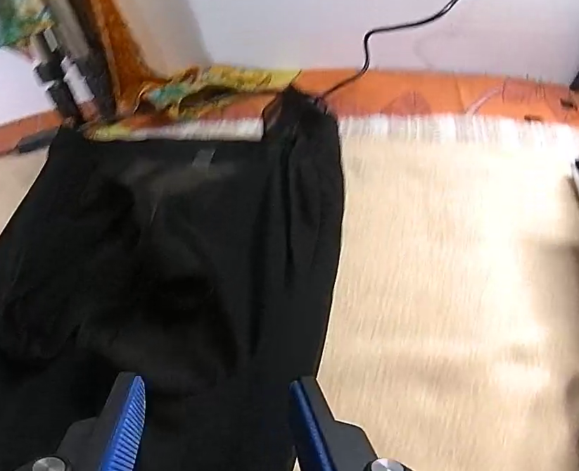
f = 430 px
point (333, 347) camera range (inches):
7
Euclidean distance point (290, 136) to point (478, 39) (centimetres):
18
